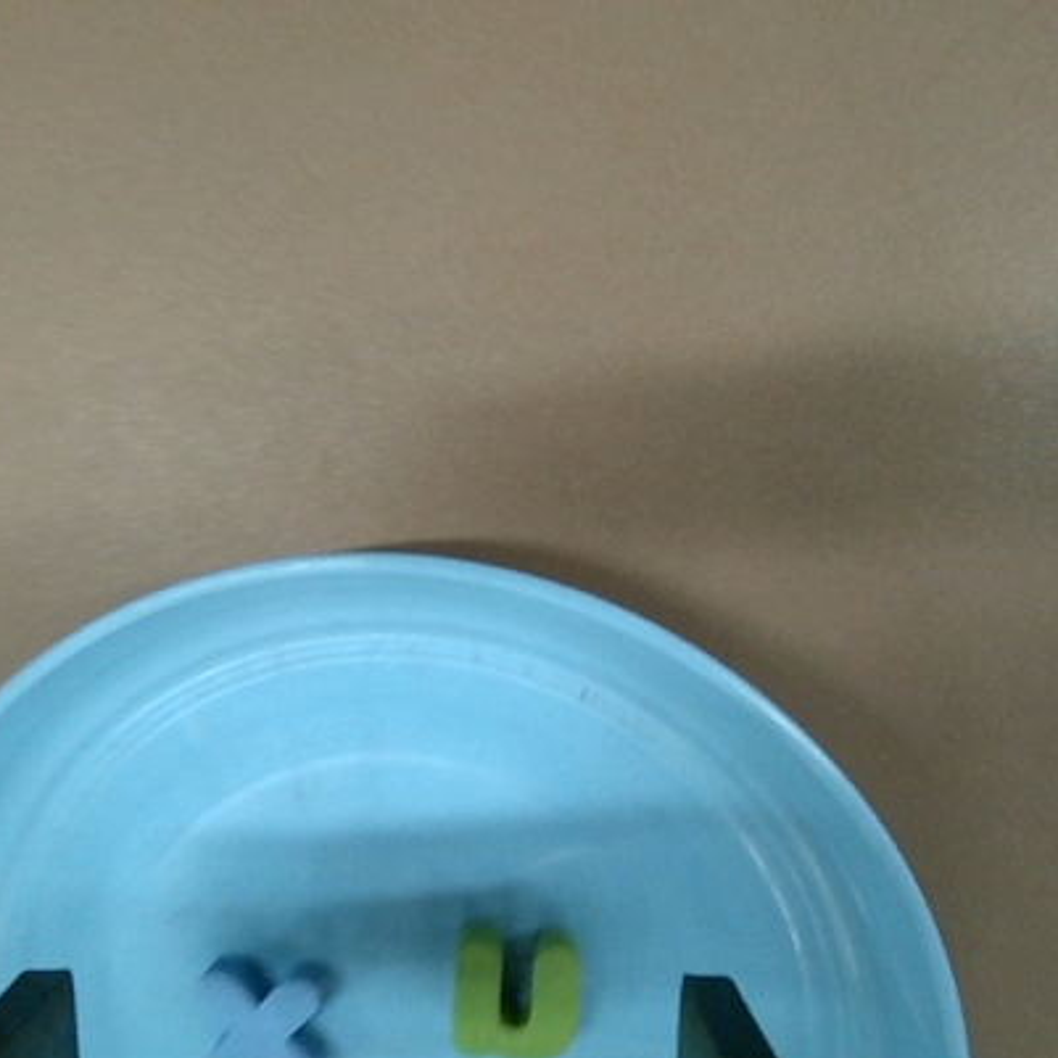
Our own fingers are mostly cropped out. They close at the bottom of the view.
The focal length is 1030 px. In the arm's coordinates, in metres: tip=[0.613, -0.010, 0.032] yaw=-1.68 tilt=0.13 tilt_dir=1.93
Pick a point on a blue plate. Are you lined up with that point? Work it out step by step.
Blue plate: pixel (88, 766)
Going straight down, the gripper lands at: (409, 938)
Gap right in the image ≈ -0.060 m
Gap up in the image ≈ 0.036 m
Image right, in the arm's axes = (cos(yaw), sin(yaw)) = (cos(-1.68), sin(-1.68)) = (-0.109, -0.994)
Image up, in the arm's axes = (-sin(yaw), cos(yaw)) = (0.994, -0.109)
Move = gap right · image right + gap up · image up = -0.060 · (-0.109, -0.994) + 0.036 · (0.994, -0.109) = (0.042, 0.056) m
Target = tip + move = (0.613, -0.010) + (0.042, 0.056) = (0.655, 0.046) m
Distance to move = √(0.042² + 0.056²) = 0.070 m
Lined up (within 0.02 m)? 0.070 ≥ 0.02, so no
